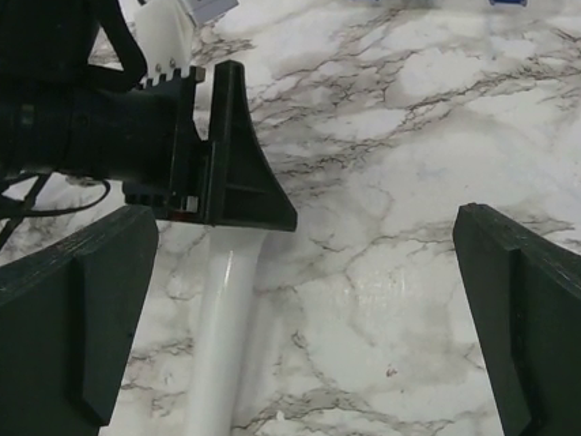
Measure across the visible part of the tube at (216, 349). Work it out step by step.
True size ≈ 3.2 cm
Opposite edges: (195, 346), (241, 354)
Size in pixels = √((241 − 195)² + (354 − 346)²) = 47 px
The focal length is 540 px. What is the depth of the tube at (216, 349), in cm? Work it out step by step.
Depth = focal length × true size ÷ size in pixels = 540 × 3.2 ÷ 47 = 36.8 cm
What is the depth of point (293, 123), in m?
0.452
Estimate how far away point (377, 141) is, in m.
0.421
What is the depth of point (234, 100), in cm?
32.5
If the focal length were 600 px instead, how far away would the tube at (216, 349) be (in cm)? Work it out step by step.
Depth = focal length × true size ÷ size in pixels = 600 × 3.2 ÷ 47 = 40.9 cm
